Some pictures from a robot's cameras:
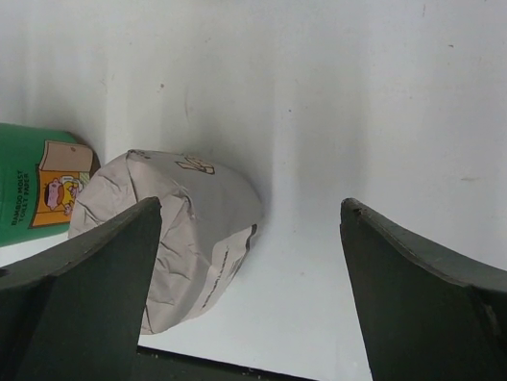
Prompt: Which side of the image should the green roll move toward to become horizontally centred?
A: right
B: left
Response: A

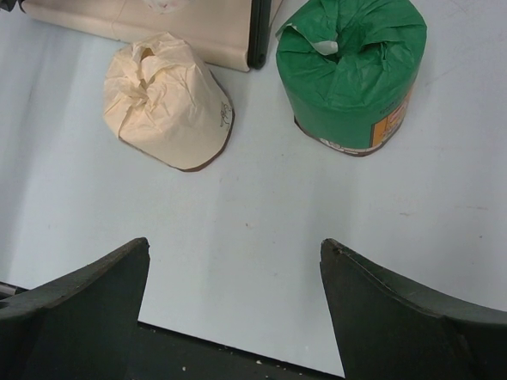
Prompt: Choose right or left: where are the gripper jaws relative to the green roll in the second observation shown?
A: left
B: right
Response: A

